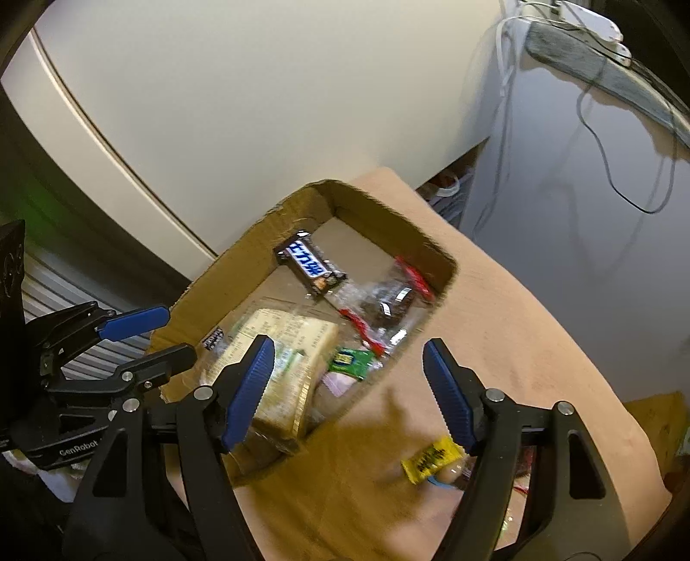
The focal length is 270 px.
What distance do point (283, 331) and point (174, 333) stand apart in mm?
127

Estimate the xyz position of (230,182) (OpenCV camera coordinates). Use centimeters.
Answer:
(-11.4, -8.9, 23.3)

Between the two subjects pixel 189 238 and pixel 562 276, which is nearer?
pixel 189 238

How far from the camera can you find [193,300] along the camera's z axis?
0.741ft

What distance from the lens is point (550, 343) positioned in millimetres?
193

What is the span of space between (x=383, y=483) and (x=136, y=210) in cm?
31.6

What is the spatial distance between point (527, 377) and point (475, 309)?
8.4 cm

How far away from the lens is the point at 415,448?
0.183m

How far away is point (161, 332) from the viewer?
21.0 centimetres

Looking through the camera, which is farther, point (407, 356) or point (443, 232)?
point (443, 232)

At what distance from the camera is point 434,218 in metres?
0.281

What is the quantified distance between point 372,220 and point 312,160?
105mm

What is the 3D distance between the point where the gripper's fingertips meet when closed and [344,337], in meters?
0.100

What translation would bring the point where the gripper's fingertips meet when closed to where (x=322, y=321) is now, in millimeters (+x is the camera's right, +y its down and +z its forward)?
(-21, 3, 84)

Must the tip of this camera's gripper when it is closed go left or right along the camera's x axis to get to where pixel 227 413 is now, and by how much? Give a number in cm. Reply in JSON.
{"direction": "left", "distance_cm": 3.7}

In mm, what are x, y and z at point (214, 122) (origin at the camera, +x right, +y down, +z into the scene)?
(-113, -127, 179)

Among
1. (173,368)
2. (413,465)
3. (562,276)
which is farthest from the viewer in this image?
(562,276)

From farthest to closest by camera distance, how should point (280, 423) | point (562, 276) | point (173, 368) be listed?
point (562, 276), point (280, 423), point (173, 368)

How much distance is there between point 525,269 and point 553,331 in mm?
608

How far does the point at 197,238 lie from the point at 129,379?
0.191 m

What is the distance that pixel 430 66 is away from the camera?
269 millimetres

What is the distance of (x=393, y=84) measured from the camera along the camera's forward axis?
264 millimetres

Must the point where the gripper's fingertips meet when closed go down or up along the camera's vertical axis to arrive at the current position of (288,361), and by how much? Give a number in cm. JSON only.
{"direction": "down", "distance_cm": 2.7}

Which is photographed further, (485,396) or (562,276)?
(562,276)

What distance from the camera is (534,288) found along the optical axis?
0.693 m

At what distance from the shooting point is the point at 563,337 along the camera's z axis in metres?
0.192

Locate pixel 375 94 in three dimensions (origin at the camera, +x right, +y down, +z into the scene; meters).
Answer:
(0.034, -0.211, 0.263)
